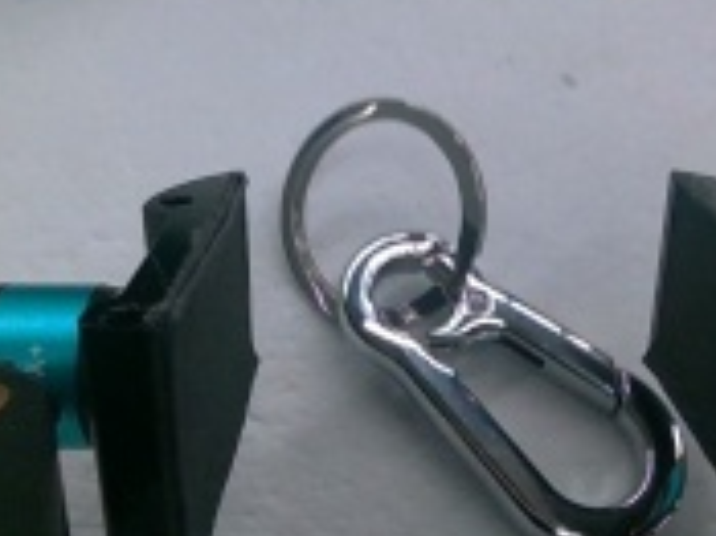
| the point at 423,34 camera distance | 14 cm |
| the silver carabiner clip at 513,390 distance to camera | 11 cm |
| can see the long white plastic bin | No |
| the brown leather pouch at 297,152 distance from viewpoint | Not in view |
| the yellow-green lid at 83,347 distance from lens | Yellow-green lid not visible |
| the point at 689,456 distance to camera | 11 cm |
